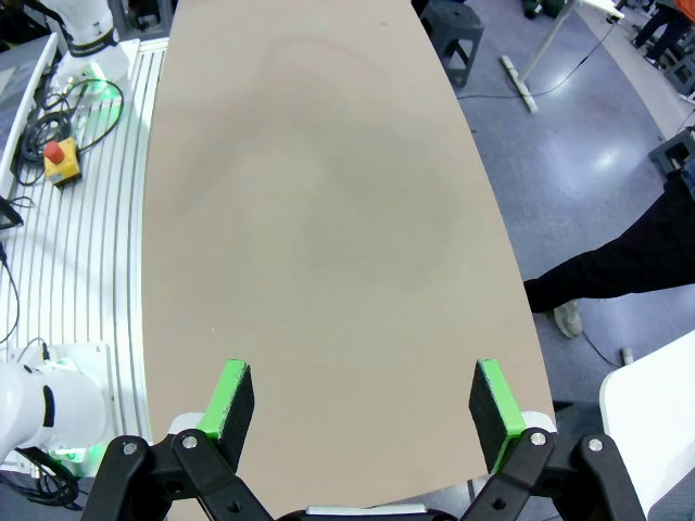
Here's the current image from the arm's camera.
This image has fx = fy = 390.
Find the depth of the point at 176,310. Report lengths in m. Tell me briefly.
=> Maybe 0.52 metres.
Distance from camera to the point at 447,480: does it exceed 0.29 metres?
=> yes
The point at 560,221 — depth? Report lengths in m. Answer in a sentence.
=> I'd estimate 1.83 metres.
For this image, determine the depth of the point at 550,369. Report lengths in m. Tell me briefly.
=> About 1.54 metres from the camera.
